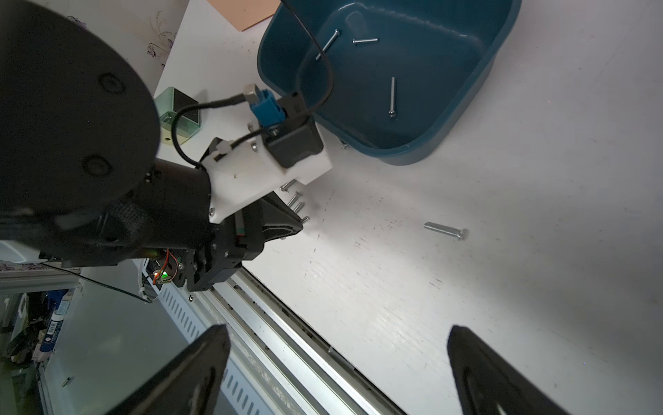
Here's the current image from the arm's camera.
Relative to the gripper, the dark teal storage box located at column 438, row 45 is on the right.
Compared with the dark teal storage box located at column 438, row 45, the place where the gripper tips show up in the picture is lower.
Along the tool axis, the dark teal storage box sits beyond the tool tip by 22.8 cm.
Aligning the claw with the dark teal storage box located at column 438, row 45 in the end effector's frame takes 11.0 cm right and 11.9 cm up.
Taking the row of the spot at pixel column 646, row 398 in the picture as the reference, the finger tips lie above it.
